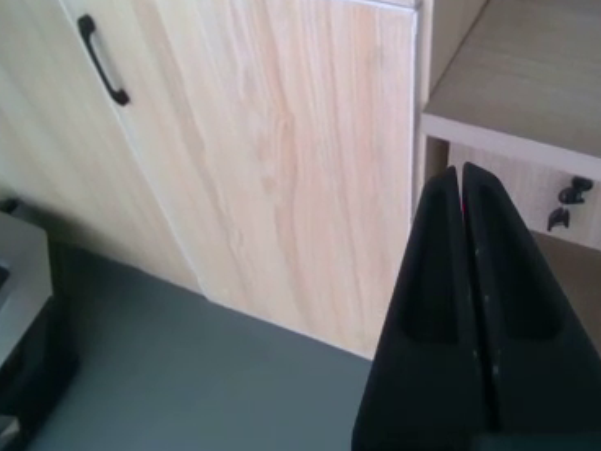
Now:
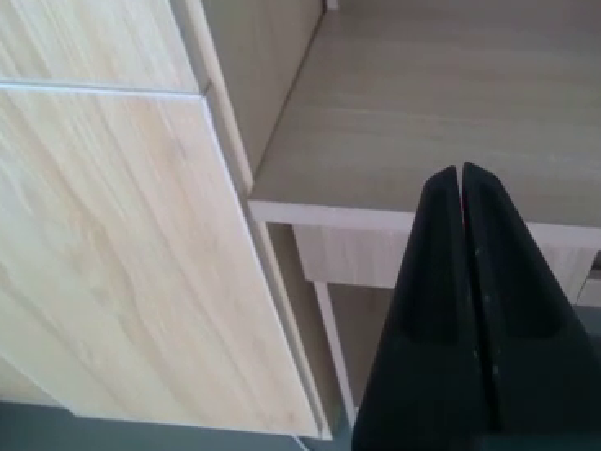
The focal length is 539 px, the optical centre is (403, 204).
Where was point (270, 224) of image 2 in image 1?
[430, 139]
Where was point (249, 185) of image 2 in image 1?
[424, 101]
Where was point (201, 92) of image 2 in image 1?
[415, 7]
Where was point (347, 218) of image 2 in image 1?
[502, 144]
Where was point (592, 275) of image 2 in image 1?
out of view
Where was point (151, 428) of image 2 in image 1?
[262, 328]
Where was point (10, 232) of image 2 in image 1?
[220, 112]
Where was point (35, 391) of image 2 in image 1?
[181, 269]
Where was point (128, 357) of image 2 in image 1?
[270, 249]
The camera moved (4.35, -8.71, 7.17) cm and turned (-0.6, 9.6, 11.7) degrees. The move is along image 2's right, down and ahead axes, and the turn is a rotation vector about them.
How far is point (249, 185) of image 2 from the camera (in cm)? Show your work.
Match in image 1: (424, 101)
Lens distortion: small
With the camera's turn undone = (424, 101) rotated by (0.6, -9.6, -11.7) degrees = (312, 101)
Disparity in y = 101 - 185 = -84 px
Pixels from centre = 101 - 204 = -103 px
Depth = (focal length * move down - pixels from centre * move ahead) / disparity = (539 * (-8.71) - (-103) * 7.17) / (-84) = (-4694.69 - (-738.51)) / (-84) = -3956.18 / (-84) = 47.1 cm
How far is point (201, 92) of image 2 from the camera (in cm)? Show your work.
Match in image 1: (415, 7)
Lens distortion: small
With the camera's turn undone = (415, 7) rotated by (0.6, -9.6, -11.7) degrees = (283, 8)
Disparity in y = 8 - 92 = -84 px
Pixels from centre = 8 - 204 = -196 px
Depth = (focal length * move down - pixels from centre * move ahead) / disparity = (539 * (-8.71) - (-196) * 7.17) / (-84) = (-4694.69 - (-1405.32)) / (-84) = -3289.37 / (-84) = 39.2 cm
